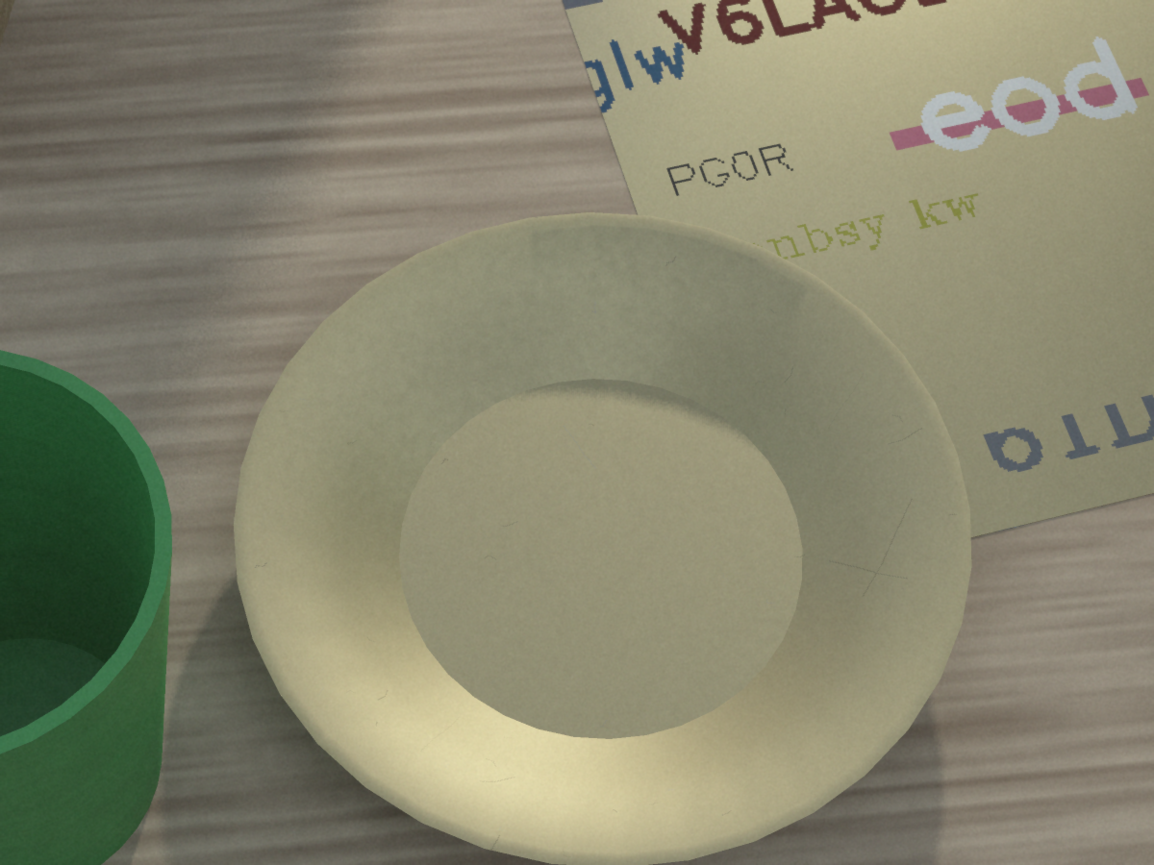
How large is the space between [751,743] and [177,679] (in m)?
0.122

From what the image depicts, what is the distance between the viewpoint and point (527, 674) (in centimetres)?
55.1

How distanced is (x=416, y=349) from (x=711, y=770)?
0.117 meters

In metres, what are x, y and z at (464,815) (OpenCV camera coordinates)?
(-0.022, 0.076, 0.519)

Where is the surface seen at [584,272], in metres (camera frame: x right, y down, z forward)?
(0.002, -0.036, 0.588)

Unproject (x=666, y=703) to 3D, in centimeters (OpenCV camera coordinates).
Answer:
(1.9, 5.7, 54.8)

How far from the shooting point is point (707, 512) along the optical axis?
571 millimetres

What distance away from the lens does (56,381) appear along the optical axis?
47.6 centimetres

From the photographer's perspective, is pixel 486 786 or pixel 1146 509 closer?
pixel 486 786

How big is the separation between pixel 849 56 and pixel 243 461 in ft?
0.618

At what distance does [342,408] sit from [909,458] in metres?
0.123

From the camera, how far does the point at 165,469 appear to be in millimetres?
577

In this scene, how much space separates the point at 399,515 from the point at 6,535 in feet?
0.289

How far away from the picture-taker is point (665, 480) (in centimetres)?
57.5

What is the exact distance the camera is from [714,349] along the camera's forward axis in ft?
1.919

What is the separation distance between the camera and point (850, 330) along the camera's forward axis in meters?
0.577

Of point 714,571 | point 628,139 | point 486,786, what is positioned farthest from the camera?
point 628,139

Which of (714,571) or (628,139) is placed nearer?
(714,571)

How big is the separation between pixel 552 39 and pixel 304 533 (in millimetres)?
154

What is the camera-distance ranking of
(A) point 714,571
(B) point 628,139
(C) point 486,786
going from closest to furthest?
(C) point 486,786
(A) point 714,571
(B) point 628,139

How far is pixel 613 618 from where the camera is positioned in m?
0.558

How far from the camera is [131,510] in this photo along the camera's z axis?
487 mm
